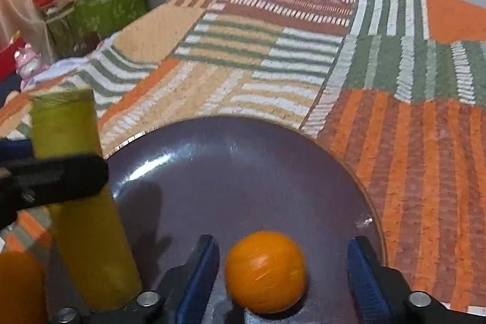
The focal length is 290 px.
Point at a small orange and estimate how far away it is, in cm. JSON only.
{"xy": [265, 267], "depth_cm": 11.9}
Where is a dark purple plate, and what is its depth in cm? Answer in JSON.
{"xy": [228, 177], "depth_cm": 17.7}
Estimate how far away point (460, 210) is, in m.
0.161
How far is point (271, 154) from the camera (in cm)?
17.8
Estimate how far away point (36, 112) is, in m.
0.084
